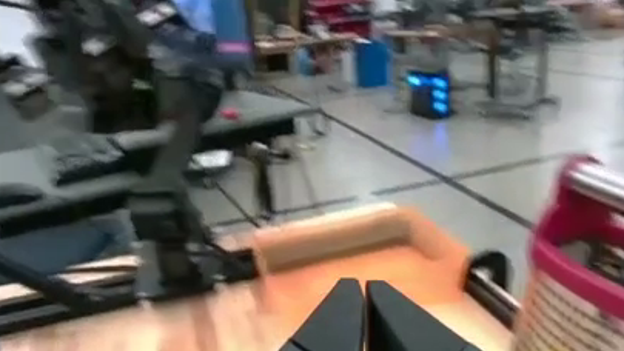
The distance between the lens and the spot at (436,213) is 123 inches.
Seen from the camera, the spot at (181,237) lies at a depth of 28 inches.
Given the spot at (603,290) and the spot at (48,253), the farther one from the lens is the spot at (48,253).
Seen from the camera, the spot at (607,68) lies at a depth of 215 inches.
